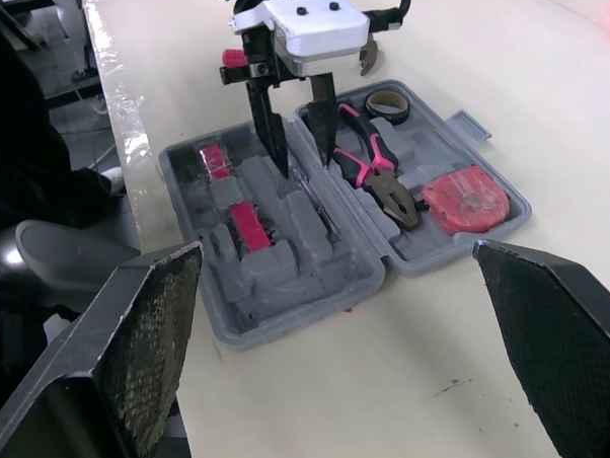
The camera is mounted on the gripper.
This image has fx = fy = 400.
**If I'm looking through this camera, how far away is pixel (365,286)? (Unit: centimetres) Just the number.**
25.7

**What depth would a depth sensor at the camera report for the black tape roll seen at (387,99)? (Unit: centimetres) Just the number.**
37.9

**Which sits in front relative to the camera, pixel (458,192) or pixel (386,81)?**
pixel (458,192)

